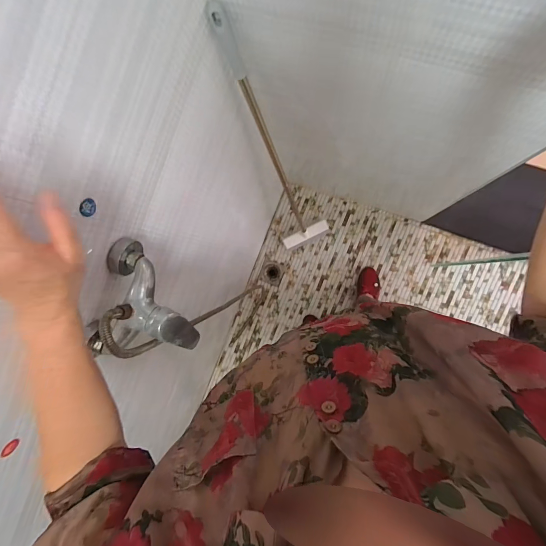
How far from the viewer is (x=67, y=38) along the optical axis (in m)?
0.308

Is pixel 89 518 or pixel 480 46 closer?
pixel 89 518

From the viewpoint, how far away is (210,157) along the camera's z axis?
0.680 m

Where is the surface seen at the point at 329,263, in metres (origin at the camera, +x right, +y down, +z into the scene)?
(0.245, -0.040, 1.354)

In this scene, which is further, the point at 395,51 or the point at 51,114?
the point at 395,51

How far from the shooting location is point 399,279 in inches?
51.49

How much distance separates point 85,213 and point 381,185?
3.812ft

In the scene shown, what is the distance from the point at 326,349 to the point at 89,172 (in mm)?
363

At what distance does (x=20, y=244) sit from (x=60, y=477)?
0.841 feet

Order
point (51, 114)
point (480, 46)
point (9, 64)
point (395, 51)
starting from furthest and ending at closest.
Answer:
point (395, 51), point (480, 46), point (51, 114), point (9, 64)

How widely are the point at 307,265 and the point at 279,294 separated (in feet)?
0.593

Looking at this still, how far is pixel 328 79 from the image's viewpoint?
1.105m

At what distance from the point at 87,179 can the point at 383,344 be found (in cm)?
40.3

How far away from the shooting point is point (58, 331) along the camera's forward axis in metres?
0.309

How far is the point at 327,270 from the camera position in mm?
1358

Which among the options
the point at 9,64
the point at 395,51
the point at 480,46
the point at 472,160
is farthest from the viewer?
the point at 472,160

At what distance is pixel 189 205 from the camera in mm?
669

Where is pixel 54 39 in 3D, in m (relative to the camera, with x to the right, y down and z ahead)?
(-0.208, -0.222, 0.297)

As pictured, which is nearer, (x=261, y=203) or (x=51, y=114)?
(x=51, y=114)

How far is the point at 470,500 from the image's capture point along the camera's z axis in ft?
0.525

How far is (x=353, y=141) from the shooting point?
1.238m

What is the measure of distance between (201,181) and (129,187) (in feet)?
0.740

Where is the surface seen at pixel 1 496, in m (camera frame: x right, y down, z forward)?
(-0.414, 0.341, 0.477)
